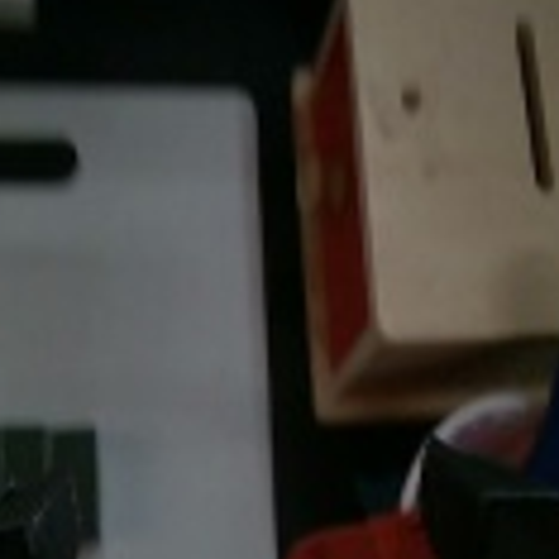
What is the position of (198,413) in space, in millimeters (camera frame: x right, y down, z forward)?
(-42, 52, 383)

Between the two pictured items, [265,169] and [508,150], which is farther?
[265,169]

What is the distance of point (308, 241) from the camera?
0.42 metres

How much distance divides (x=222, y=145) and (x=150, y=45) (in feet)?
0.20

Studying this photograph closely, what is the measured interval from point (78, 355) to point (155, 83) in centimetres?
12.6

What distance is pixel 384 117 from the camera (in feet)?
1.07

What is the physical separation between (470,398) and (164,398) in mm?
159

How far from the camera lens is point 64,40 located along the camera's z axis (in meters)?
0.43

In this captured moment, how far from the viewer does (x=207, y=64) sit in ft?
1.44

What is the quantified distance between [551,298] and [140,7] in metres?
0.26

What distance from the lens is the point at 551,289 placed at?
1.049ft

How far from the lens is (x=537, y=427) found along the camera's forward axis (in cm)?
30.8

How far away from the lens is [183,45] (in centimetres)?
43.9

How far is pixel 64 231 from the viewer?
39.5cm

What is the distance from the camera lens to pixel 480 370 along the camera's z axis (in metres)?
0.35

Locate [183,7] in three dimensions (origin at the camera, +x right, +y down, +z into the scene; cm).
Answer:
(-5.6, -11.7, 44.5)

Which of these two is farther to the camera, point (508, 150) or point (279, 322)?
point (279, 322)

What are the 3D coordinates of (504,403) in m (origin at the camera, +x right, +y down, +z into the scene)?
(0.090, 0.038, 0.305)

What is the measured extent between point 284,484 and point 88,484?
0.330ft

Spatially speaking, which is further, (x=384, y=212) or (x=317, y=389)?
(x=317, y=389)
